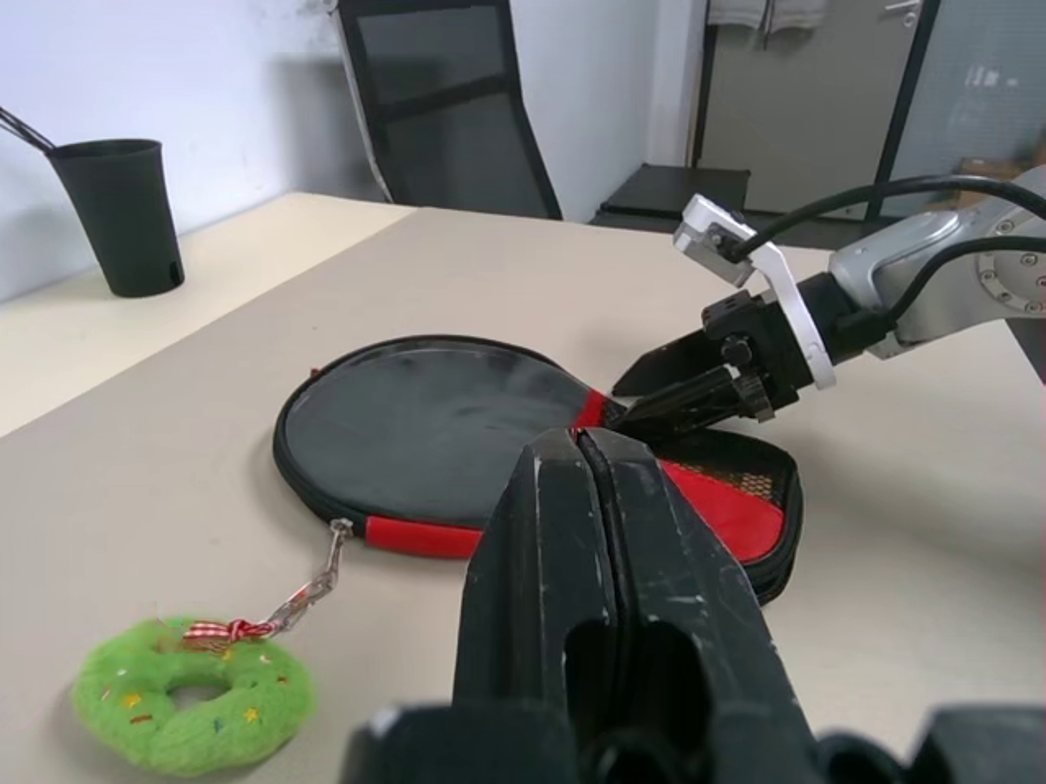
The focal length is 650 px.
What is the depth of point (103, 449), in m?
0.373
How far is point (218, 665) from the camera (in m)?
0.229
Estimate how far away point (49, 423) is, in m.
0.398
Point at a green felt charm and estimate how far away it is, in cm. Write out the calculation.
Location: (128, 678)
Endpoints: (82, 669), (296, 730)
Span in the image = √((296 - 82)² + (730 - 669)²) = 223 px
Physical span ≈ 7.9 cm
Depth = focal length × physical span / span in the image = 650 × 7.9 / 223 = 23.0 cm
